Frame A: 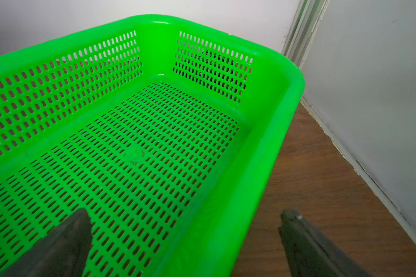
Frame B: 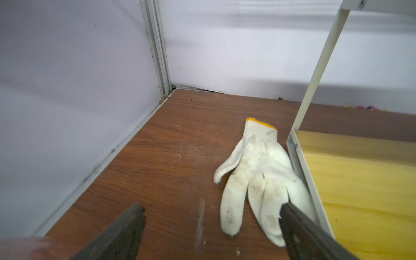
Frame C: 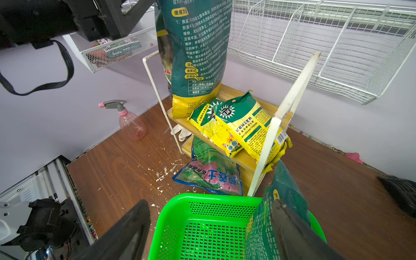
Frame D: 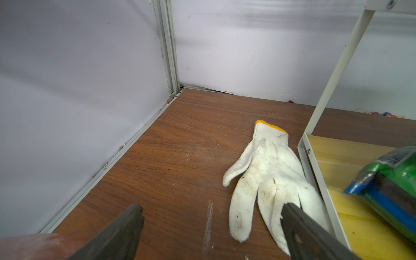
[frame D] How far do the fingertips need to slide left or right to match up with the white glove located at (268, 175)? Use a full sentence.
The side-to-side move that centers the gripper on the white glove located at (268, 175) is 3.3 inches right.
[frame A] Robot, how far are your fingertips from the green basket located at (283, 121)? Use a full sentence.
From the end effector fingertips to the green basket located at (283, 121) it is 4.7 inches.
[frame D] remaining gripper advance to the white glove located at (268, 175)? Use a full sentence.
Ignoring sideways offset, the white glove located at (268, 175) is ahead of the fingertips along the gripper's axis by 3.8 inches.
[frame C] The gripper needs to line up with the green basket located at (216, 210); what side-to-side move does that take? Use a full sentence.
Measured left/right from the fingertips, the green basket located at (216, 210) sits 0.7 inches right.
